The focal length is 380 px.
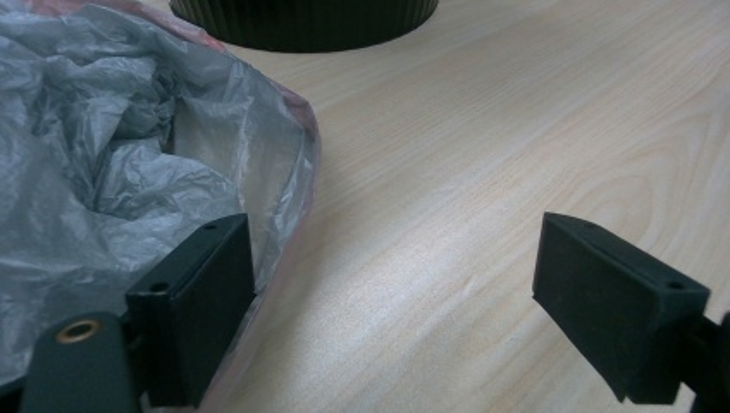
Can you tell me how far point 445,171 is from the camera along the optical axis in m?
0.17

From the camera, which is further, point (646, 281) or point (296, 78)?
point (296, 78)

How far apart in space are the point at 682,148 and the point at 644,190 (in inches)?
1.80

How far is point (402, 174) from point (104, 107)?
119 millimetres

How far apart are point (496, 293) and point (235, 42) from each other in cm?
20.3

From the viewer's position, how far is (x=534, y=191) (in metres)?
0.17

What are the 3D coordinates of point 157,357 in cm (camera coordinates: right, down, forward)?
(-3.6, 2.6, 6.4)

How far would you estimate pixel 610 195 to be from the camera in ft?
0.55

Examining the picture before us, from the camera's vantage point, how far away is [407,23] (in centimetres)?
23.9

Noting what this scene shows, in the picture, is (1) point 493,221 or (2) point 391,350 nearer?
(2) point 391,350

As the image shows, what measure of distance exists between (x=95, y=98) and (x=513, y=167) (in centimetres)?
17.6

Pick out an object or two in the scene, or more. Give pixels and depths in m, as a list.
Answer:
- bag (111,164): 0.131 m

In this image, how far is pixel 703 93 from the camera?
0.22 metres

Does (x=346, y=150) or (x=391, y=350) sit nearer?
(x=391, y=350)

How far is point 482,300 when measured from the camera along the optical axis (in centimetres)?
13.2

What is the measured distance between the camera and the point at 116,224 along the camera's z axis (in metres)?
0.10

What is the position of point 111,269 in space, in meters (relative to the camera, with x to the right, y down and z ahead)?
(-0.054, 0.013, 0.079)

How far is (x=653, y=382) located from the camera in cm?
6.7
